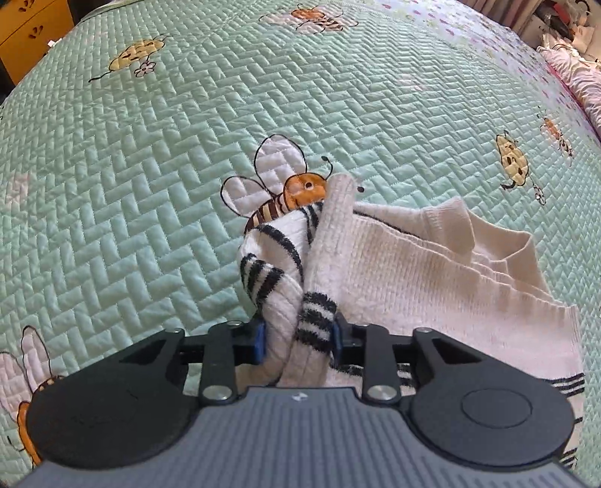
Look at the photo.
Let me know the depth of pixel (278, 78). Approx. 28.2 centimetres.
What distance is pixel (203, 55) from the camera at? Approx. 28.6 centimetres.
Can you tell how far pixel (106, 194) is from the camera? Approx. 20.1 centimetres.
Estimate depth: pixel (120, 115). Approx. 23.4 centimetres.
